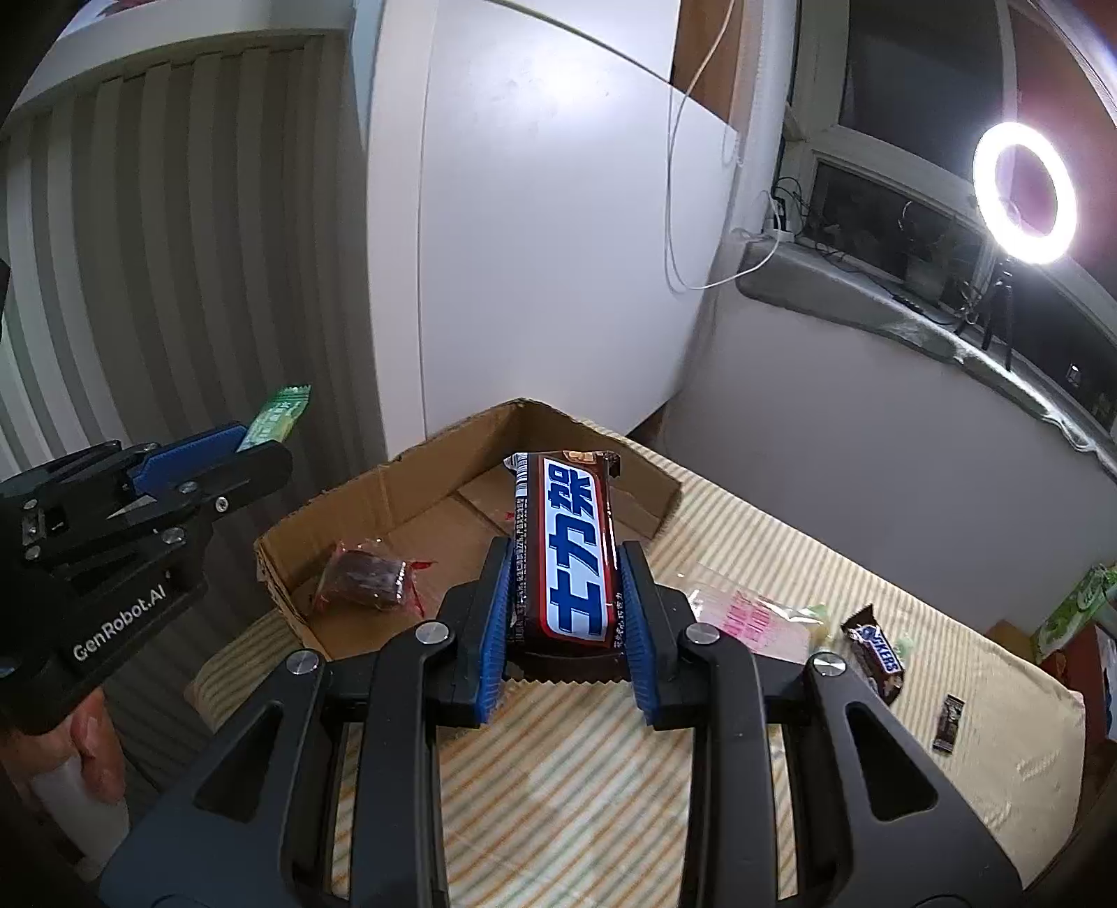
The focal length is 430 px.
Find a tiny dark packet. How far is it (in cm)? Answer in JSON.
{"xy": [567, 610], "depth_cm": 9.3}
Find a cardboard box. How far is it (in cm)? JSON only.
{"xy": [440, 502], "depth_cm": 33.4}
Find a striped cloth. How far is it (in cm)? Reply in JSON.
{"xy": [509, 764], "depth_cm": 18.5}
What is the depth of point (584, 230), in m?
0.36
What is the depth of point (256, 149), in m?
0.20
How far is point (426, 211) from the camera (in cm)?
21.8
